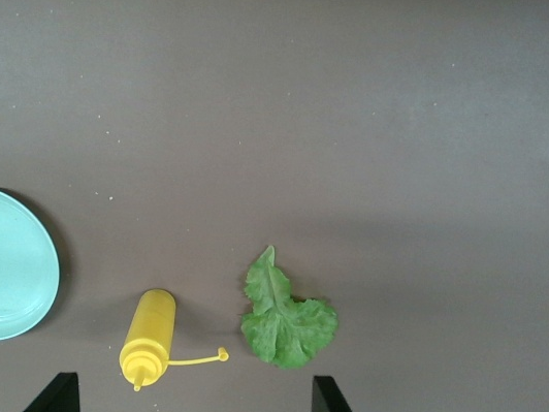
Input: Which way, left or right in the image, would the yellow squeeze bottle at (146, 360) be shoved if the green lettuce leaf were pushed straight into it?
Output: left
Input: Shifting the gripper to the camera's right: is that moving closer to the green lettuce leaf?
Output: yes
